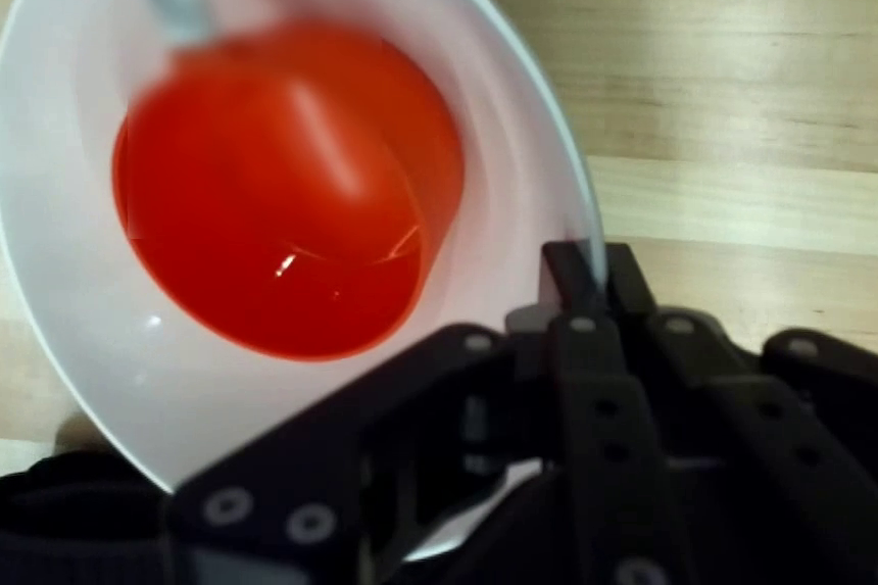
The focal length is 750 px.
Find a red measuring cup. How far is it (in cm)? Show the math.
Position in the image: (283, 199)
Opposite edges: (214, 331), (354, 25)
Size in pixels = sqrt((354 - 214)^2 + (331 - 25)^2) = 337 px
Real size ≈ 10.0 cm
Depth = focal length * real size / size in pixels = 750 * 10.0 / 337 = 22.3 cm
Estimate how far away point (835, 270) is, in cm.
24.1
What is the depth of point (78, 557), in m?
0.255
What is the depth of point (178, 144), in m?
0.213
